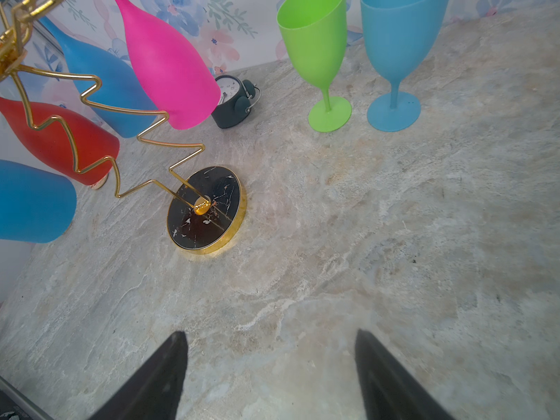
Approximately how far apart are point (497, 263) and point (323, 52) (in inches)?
11.73

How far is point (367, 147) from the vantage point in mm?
370

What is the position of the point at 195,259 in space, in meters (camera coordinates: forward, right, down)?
(0.394, -0.144, 0.079)

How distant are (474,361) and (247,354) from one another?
247 mm

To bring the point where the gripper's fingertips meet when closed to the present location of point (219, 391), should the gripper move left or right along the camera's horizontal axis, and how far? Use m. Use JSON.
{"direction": "left", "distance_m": 0.074}

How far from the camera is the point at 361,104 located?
407 millimetres

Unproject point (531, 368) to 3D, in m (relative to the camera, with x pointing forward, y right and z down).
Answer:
(0.225, 0.229, 0.135)

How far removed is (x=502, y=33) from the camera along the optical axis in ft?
1.213

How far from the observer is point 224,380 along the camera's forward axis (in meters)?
0.304

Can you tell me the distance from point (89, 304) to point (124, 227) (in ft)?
0.485

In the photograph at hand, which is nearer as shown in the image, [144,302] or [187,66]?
[187,66]

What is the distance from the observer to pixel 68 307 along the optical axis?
44.8 cm

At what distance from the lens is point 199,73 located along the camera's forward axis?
27.7cm

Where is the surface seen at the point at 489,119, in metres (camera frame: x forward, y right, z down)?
(0.326, 0.279, -0.114)

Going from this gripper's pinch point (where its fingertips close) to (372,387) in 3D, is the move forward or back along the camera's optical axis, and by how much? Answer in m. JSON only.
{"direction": "back", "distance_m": 0.028}

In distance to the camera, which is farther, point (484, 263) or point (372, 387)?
point (484, 263)

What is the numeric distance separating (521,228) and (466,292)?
3.55 inches

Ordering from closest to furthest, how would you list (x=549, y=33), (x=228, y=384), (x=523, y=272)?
(x=523, y=272)
(x=228, y=384)
(x=549, y=33)

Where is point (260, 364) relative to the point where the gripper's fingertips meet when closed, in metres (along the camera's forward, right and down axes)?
(0.204, -0.020, 0.133)

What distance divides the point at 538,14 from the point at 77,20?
3.060ft

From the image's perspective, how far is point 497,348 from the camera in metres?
0.236

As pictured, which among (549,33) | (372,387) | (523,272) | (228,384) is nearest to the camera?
(372,387)

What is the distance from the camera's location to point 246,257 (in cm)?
36.4

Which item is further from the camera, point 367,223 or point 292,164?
point 292,164

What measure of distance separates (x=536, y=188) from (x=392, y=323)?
8.54 inches

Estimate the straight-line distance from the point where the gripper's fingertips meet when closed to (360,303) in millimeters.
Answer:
227

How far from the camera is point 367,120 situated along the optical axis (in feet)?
1.278
